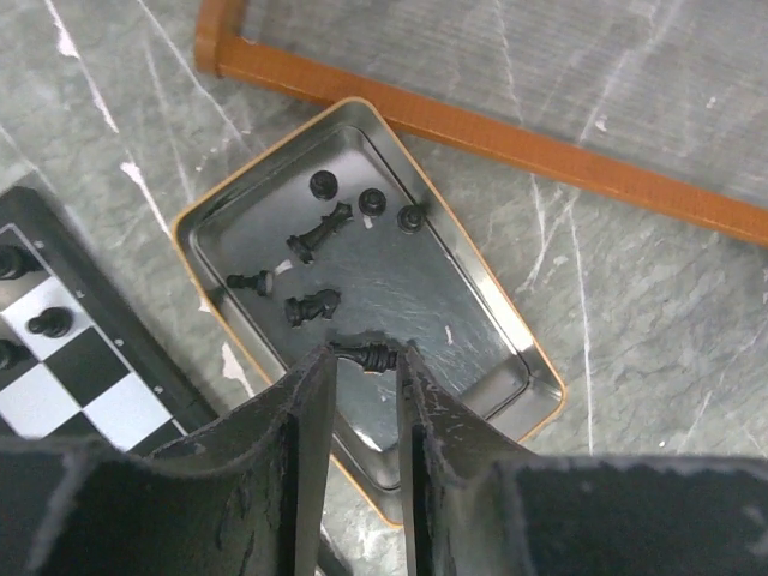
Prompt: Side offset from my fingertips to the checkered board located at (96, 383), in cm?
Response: 14.5 centimeters left

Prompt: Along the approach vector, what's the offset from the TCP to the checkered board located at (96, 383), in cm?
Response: 5.0 centimeters

